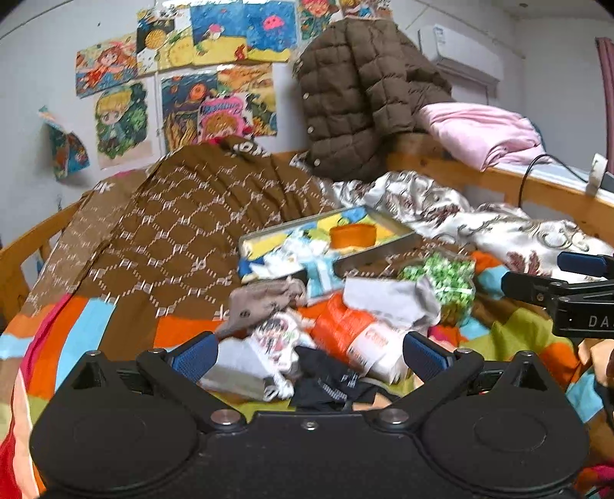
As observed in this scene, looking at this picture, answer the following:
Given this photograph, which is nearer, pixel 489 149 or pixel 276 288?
pixel 276 288

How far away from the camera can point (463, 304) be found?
1.286ft

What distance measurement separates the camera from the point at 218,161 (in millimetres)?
853

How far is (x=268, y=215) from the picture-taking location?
0.770 meters

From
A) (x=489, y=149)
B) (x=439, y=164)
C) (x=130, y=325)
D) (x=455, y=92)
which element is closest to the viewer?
(x=130, y=325)

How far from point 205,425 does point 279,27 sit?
5.113 feet

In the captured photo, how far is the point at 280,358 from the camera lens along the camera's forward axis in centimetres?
34.0

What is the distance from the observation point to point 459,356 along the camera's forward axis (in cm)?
9.2

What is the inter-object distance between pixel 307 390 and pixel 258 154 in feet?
2.592

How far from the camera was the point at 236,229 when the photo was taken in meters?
0.732

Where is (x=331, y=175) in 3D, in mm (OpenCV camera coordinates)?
(79, -336, 1041)

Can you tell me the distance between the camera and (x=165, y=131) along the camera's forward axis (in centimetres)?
105.8

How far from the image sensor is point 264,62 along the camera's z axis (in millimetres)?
1098

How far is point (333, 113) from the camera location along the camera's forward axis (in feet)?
3.144

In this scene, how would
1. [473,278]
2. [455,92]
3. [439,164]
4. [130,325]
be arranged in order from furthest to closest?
[455,92], [439,164], [473,278], [130,325]

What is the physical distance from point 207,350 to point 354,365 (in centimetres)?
23.9

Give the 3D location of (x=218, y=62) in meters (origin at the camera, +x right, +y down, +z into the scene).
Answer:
(-0.421, -0.921, 1.017)

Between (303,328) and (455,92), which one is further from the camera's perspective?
(455,92)

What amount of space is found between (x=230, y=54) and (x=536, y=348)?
147.2cm

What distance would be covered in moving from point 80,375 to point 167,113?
131.9cm

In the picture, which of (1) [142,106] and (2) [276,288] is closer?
(2) [276,288]

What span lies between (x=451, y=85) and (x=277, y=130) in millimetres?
848

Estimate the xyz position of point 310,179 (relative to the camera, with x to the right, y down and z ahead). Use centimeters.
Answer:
(-0.1, -25.9, 83.9)
